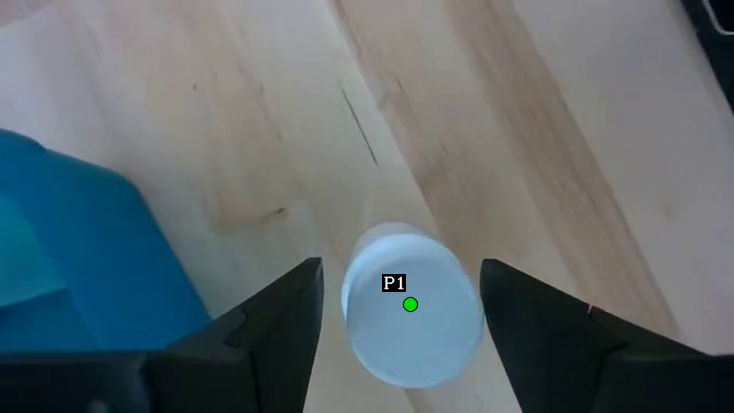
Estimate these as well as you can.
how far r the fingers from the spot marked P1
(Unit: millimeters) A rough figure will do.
15 millimeters
